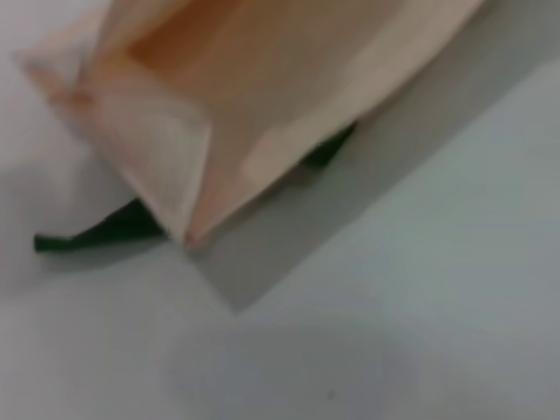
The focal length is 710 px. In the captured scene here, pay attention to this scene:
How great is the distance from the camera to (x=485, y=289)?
12.91 inches

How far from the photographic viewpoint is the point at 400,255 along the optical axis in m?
0.352

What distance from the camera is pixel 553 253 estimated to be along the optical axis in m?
0.327

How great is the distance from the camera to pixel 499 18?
0.429m

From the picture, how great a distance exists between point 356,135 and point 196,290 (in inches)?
4.98

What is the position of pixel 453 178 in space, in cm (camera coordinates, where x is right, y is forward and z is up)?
(9.1, 37.0, 1.6)

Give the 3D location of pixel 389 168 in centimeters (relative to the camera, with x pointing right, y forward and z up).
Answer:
(6.0, 38.7, 2.3)

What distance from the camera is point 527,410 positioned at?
11.50 inches

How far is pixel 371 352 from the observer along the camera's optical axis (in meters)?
0.327

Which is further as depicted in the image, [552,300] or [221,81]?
[221,81]

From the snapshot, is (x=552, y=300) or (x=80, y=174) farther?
(x=80, y=174)

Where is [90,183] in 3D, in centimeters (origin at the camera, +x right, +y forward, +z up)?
(-11.8, 45.2, 1.7)

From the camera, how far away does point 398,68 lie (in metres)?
0.392

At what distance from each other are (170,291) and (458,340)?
154mm

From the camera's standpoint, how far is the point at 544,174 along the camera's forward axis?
13.93 inches

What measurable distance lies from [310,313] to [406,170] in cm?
9.6

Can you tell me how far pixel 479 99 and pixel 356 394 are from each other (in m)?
0.183

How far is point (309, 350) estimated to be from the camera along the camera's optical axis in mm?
337

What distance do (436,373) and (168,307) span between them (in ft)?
0.472

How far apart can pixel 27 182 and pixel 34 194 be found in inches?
0.56

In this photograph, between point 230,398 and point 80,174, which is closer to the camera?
point 230,398
